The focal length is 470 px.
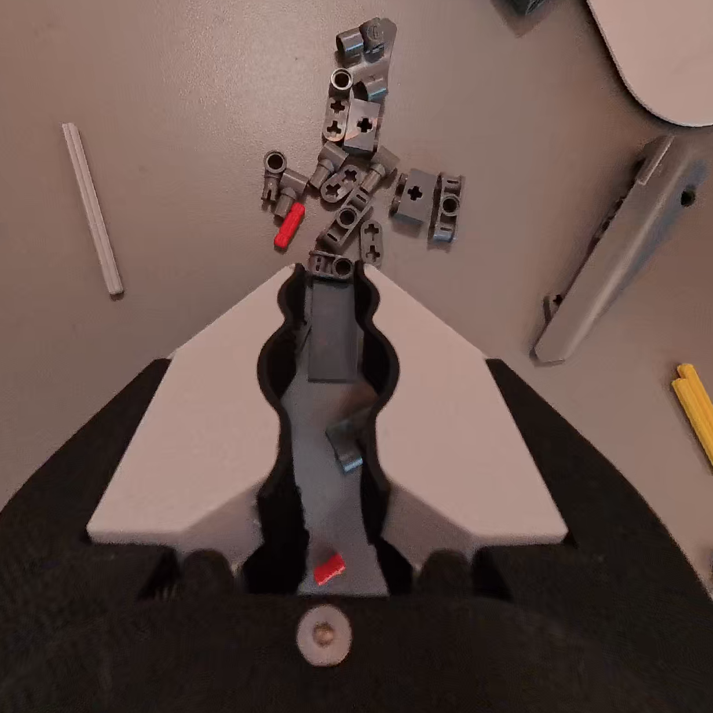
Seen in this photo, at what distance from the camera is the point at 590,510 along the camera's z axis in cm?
7.1

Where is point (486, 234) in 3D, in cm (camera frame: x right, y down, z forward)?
(4.6, -4.4, 16.4)

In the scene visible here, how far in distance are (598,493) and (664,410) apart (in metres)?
0.13

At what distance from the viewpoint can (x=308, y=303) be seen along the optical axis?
0.15 metres

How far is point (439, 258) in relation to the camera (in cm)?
16.2

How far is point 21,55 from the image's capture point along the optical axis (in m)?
0.14

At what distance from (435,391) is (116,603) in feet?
0.19

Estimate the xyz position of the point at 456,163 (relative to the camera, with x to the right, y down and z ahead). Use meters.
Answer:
(0.035, -0.069, 0.160)

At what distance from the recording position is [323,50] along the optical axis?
150 mm

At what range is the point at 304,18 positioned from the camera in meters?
0.15

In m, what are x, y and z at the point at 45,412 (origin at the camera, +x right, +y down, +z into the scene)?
(-0.098, 0.017, 0.144)

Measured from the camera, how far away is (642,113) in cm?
17.0

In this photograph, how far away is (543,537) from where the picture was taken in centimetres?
6.7

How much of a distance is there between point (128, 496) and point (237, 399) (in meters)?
0.02

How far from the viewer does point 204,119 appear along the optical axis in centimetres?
14.6
